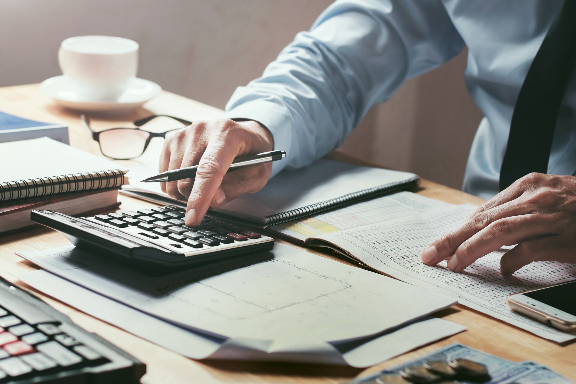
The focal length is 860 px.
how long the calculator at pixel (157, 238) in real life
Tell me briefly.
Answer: 0.187 m.
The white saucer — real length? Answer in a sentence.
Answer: It measures roughly 0.144 m.
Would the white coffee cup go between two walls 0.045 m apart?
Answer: no
